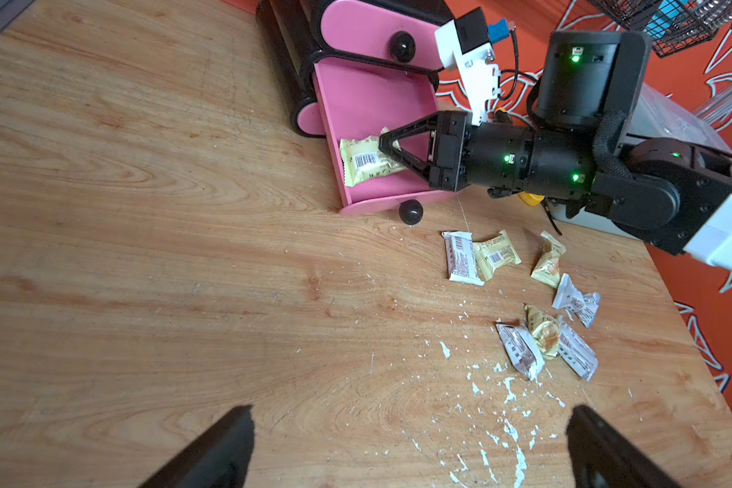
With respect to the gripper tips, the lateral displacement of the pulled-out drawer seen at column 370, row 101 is 0.045 meters left.
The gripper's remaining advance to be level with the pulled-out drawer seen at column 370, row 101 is 0.365 meters.
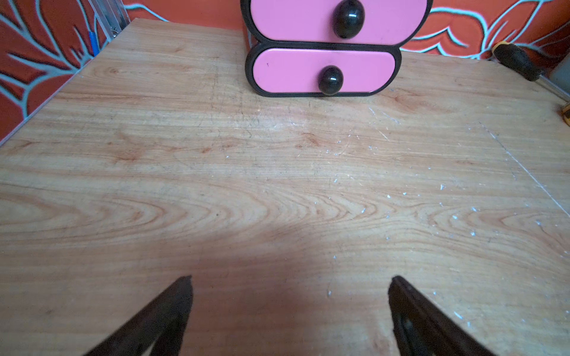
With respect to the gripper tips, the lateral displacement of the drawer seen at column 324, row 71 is 0.044 meters right.
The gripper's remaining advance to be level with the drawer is 0.201 meters.
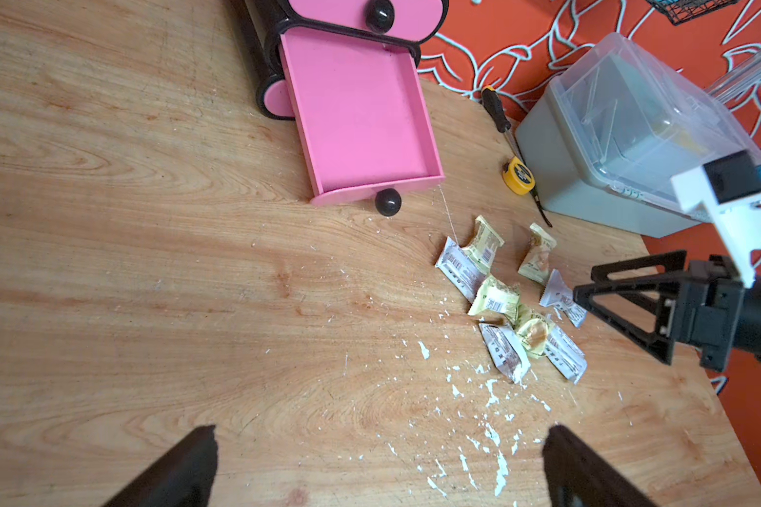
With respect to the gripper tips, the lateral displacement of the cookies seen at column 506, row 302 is 0.161 meters right.
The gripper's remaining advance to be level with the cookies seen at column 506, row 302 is 0.275 meters.
